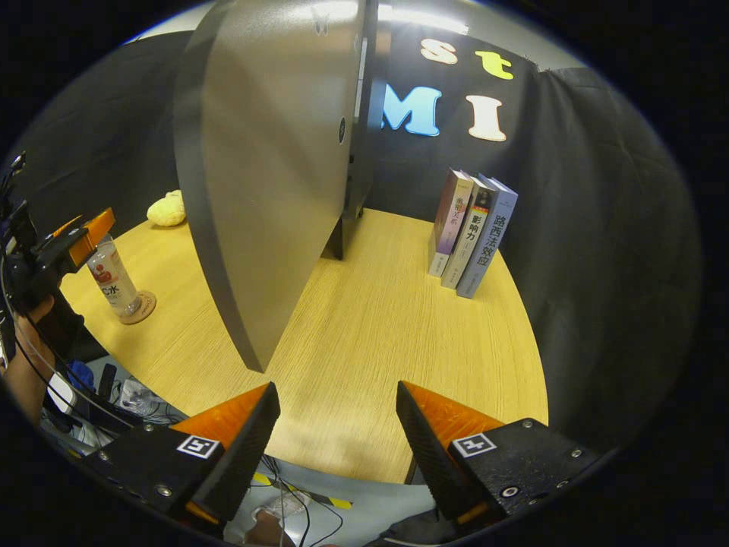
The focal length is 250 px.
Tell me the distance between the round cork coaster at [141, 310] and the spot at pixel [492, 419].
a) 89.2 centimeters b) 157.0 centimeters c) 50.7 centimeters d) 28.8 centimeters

c) 50.7 centimeters

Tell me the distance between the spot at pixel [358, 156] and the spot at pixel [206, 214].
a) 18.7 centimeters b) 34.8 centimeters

b) 34.8 centimeters

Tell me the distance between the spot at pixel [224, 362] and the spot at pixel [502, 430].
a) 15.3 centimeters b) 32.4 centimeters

b) 32.4 centimeters

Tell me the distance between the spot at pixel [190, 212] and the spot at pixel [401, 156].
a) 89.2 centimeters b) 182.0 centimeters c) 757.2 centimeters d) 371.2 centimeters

a) 89.2 centimeters

